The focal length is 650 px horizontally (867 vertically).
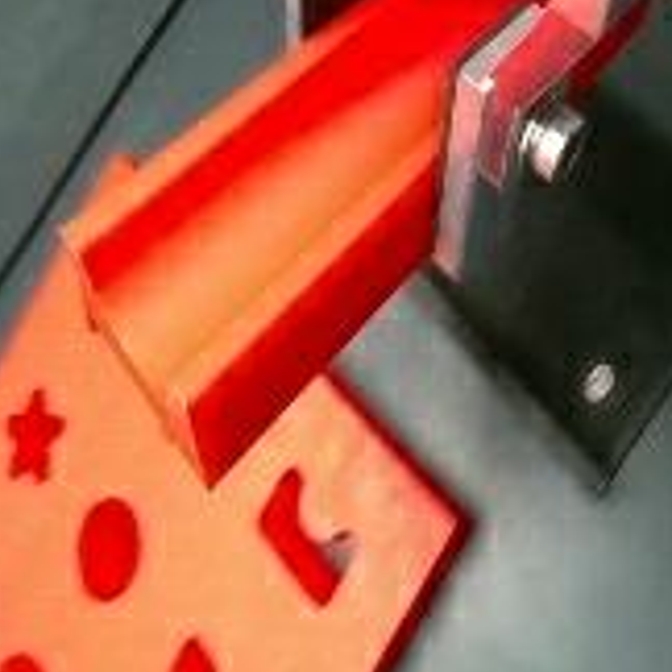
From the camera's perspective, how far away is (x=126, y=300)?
0.403 ft

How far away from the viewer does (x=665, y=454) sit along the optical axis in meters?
0.28

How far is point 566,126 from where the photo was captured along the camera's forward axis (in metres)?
0.11

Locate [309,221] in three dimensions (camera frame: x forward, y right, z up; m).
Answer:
(0.127, -0.005, 0.017)

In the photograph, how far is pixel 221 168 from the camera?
13.1 centimetres

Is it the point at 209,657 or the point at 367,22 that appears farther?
the point at 209,657

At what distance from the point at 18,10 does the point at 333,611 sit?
0.32 meters

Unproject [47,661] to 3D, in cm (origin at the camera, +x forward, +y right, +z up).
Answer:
(31.6, -13.7, -11.6)

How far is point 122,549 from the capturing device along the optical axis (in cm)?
32.9

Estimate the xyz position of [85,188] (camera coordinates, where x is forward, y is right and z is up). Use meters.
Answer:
(0.417, -0.161, 0.071)

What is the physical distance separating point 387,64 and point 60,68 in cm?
32.0

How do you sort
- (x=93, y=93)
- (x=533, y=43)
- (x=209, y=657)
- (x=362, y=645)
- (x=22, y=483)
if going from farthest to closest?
(x=93, y=93) → (x=22, y=483) → (x=209, y=657) → (x=362, y=645) → (x=533, y=43)

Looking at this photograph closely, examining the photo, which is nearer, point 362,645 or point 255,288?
point 255,288

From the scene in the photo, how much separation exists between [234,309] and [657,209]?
22.3 centimetres

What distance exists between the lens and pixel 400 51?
0.489ft

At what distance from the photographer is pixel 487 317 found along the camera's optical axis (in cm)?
30.6

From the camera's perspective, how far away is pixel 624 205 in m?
0.28

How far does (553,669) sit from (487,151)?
8.70 inches

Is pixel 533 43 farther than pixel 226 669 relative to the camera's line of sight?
No

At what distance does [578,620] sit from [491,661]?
0.04 meters

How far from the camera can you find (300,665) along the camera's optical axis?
27.2 cm

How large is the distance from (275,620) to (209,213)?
0.18 metres

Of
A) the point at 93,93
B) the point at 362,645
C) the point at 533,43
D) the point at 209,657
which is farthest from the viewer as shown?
the point at 93,93
